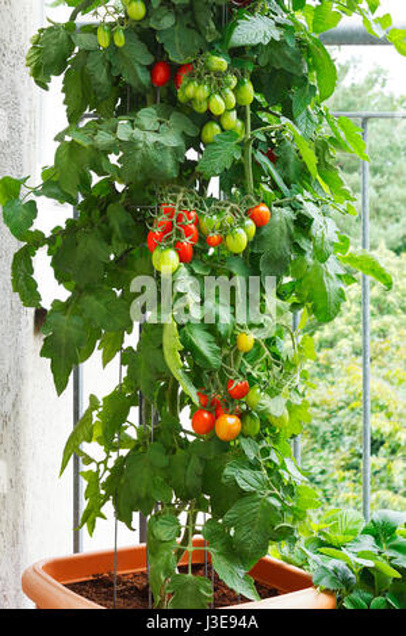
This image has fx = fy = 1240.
Question: Please, the length of the terracotta flower pot? I need it in feet.
Answer: 1.4

Question: Please tell me how long the green leaf located at <62, 343> is. I need it in feet.
Answer: 0.4

Question: Hey, which is nearer the camera, the cluster of tomatoes located at <214, 95> or the vertical railing bar located at <367, 340>?
Answer: cluster of tomatoes

